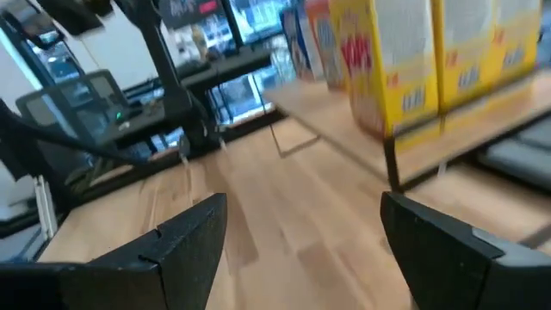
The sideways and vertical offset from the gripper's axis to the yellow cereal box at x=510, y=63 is 16 centimetres to the right and 5 centimetres up.
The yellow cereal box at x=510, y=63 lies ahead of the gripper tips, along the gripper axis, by 13 centimetres.
